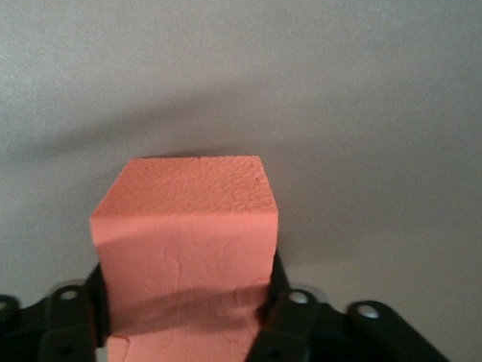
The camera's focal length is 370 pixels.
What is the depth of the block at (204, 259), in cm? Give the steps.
Actual size ≈ 5.6 cm
Edge pixels: (100, 259), (272, 259)
Size in the image = 272 − 100 = 172 px
Depth = focal length × actual size / size in the image = 370 × 5.6 / 172 = 12.0 cm
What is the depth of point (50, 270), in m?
0.186
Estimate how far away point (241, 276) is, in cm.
12.3
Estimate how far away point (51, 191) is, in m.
0.175
